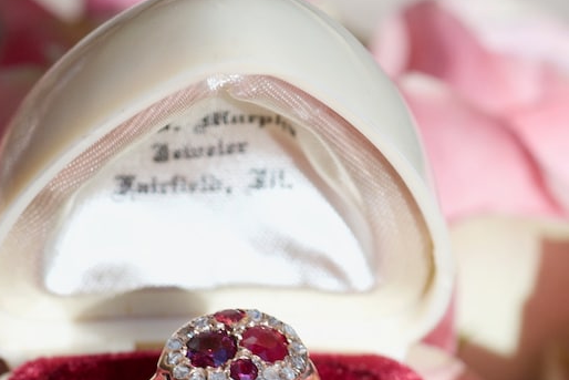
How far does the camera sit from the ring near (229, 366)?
0.158 metres

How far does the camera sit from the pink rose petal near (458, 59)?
0.212 metres

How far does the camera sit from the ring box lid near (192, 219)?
0.171 metres

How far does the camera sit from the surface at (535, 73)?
0.210 metres

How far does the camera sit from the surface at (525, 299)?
0.196 metres

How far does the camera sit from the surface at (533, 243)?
0.192 metres

